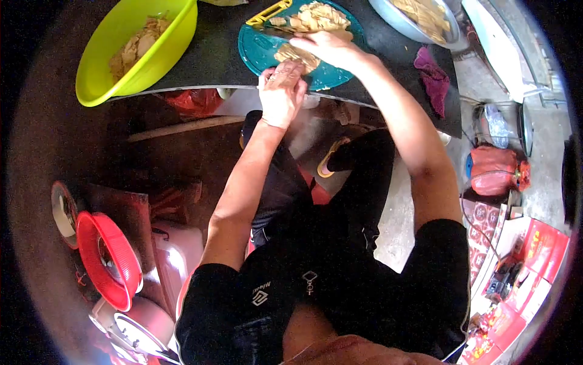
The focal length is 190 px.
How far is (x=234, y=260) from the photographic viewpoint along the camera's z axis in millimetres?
269

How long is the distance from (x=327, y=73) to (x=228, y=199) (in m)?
0.322

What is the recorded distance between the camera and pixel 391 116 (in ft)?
0.800

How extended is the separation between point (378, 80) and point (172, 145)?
89.1 cm

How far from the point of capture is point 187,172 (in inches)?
32.83

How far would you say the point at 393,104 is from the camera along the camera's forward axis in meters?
0.229

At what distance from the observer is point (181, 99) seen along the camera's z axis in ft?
1.834

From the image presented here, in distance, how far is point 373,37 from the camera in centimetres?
34.8

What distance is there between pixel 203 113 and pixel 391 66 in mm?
718

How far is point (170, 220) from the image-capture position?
758 mm

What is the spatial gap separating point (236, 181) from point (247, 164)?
3.7 centimetres

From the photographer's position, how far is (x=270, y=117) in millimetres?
349

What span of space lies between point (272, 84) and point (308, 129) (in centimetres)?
70.0

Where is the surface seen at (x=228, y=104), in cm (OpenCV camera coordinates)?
(-27.5, -33.0, 72.7)

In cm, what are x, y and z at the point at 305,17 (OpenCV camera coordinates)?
(3.1, -37.5, 30.4)

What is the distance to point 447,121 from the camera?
36.4 centimetres

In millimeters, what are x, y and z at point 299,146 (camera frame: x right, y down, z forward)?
(43, -192, 1009)
